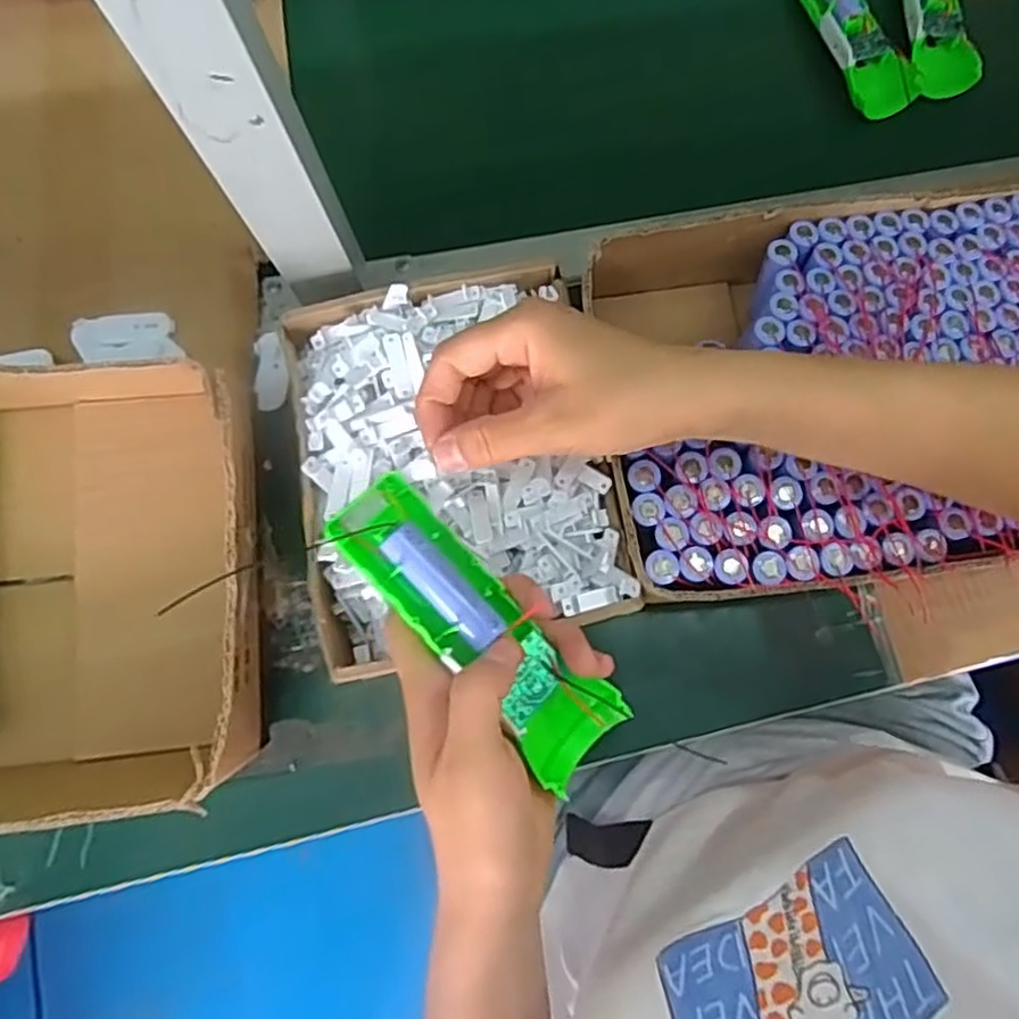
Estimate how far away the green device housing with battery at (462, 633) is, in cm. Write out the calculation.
Opposite edges: (364, 491), (590, 751)
True size ≈ 15.9 cm
Size in the image = √((590 - 364)² + (751 - 491)²) = 344 px
Focal length ≈ 760 px
Distance = focal length × true size / size in the image = 760 × 15.9 / 344 = 35.1 cm
